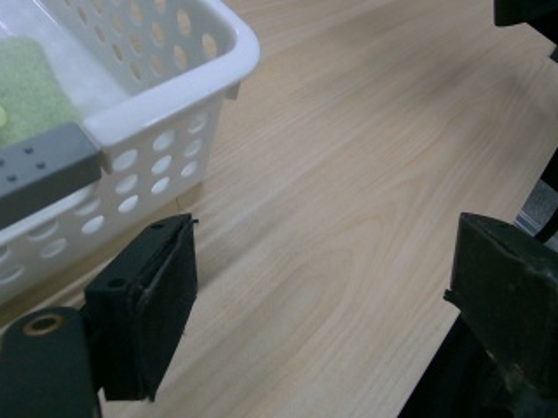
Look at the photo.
From this vantage point, how far off is the spot at (480,119)? No need to be exact. 11 in
Where in the image can you see the grey handle? (4,178)
am i right that the spot at (407,326) is further from camera than the spot at (292,140)
Yes or no? no
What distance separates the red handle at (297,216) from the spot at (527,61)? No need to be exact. not in the image
